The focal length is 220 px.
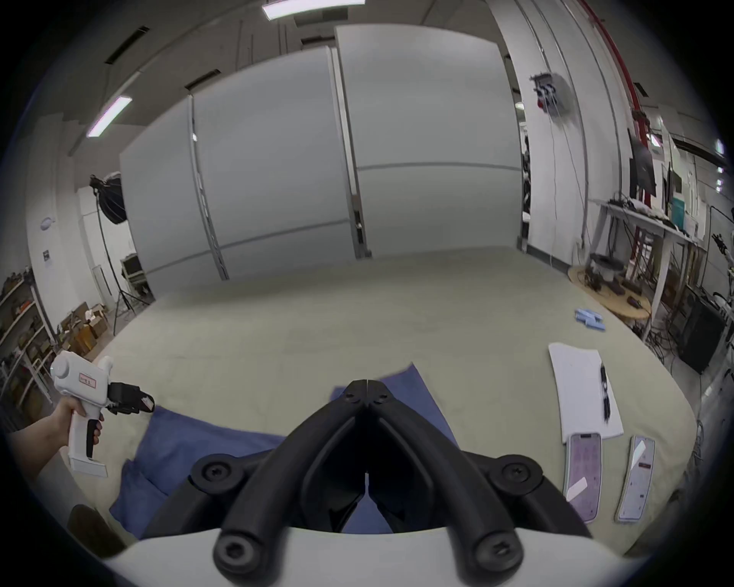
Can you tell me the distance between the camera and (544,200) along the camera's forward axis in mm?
1512

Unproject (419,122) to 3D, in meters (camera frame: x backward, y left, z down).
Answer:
(-0.985, -0.304, -0.997)

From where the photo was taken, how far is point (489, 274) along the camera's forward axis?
0.685 metres

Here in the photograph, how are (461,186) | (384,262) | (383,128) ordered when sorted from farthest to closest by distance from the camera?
(461,186) > (383,128) > (384,262)

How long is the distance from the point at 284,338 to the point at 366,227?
934 millimetres

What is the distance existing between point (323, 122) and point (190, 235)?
3.843 feet

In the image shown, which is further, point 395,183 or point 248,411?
point 395,183

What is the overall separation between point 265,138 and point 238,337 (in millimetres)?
1158

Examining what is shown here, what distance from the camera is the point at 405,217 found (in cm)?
124.8

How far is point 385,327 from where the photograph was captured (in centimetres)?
50.4

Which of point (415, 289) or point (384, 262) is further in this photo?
point (384, 262)

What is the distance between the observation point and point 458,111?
94.3 centimetres

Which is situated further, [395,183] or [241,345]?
[395,183]

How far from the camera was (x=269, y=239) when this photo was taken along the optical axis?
1271mm

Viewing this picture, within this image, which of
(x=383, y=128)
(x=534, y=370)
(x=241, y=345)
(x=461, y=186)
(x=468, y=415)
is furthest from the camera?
(x=461, y=186)

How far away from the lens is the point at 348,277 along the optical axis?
80.0cm

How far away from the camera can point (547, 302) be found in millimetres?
492

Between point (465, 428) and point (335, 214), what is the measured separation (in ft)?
4.021

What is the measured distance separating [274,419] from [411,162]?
132.3cm

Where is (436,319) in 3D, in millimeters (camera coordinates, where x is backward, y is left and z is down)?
(-505, -169, 62)

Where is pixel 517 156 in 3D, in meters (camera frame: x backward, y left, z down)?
(-1.067, -1.042, -0.952)

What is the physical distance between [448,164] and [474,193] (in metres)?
0.257

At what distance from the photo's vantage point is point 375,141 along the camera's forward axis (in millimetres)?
1036
